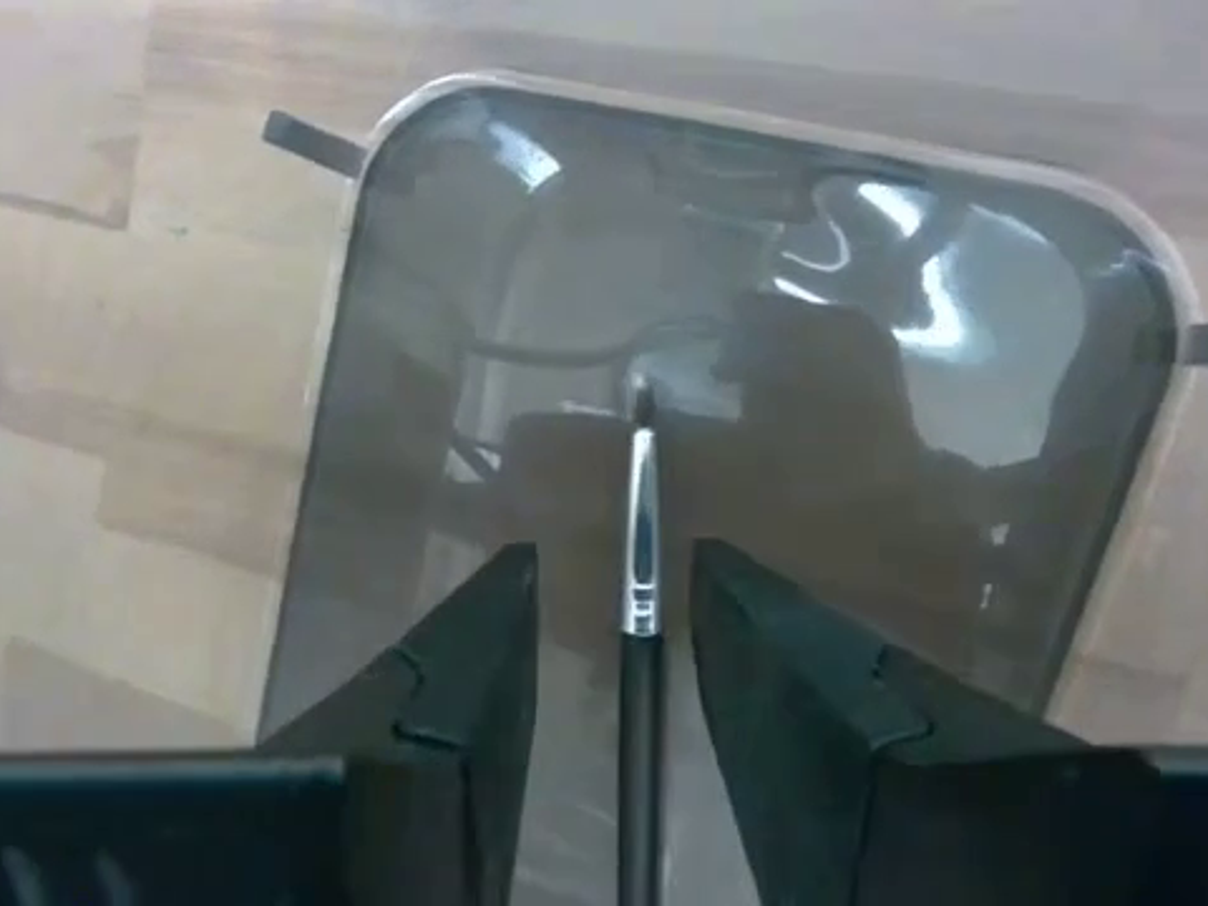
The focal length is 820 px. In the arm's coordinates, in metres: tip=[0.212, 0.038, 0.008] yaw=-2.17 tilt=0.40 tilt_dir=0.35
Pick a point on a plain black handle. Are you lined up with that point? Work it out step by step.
Plain black handle: pixel (643, 645)
Going straight down, the gripper lands at: (659, 558)
Gap right in the image ≈ -0.003 m
Gap up in the image ≈ -0.014 m
Image right, in the arm's axes = (cos(yaw), sin(yaw)) = (cos(-2.17), sin(-2.17)) = (-0.564, -0.826)
Image up, in the arm's axes = (-sin(yaw), cos(yaw)) = (0.826, -0.564)
Move = gap right × image right + gap up × image up = -0.003 × (-0.564, -0.826) + (-0.014) × (0.826, -0.564) = (-0.010, 0.010) m
Target = tip + move = (0.212, 0.038) + (-0.010, 0.010) = (0.202, 0.048) m
Length of the move = √((-0.010)² + 0.010²) = 0.014 m
Lined up (within 0.02 m)? 0.014 < 0.02, so yes
